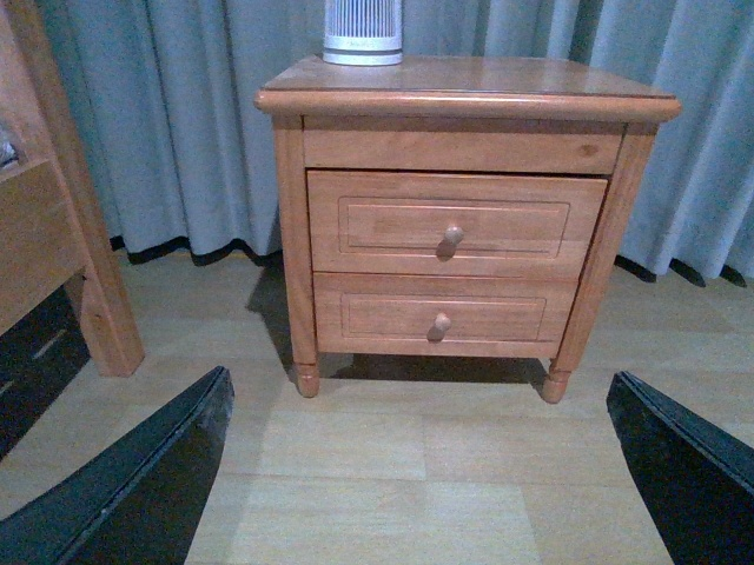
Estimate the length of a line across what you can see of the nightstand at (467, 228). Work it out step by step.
Physical size ≈ 42.5 cm
Edge pixels: (282, 224), (623, 232)
Size in the image = √((623 − 282)² + (232 − 224)²) = 341 px
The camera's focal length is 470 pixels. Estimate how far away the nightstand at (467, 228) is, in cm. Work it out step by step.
Distance = focal length × physical size ÷ size in the image = 470 × 42.5 ÷ 341 = 58.6 cm
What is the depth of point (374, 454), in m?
0.688
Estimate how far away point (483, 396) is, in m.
0.790
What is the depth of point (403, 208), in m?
0.583
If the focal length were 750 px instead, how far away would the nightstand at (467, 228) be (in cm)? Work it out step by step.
Distance = focal length × physical size ÷ size in the image = 750 × 42.5 ÷ 341 = 93.5 cm
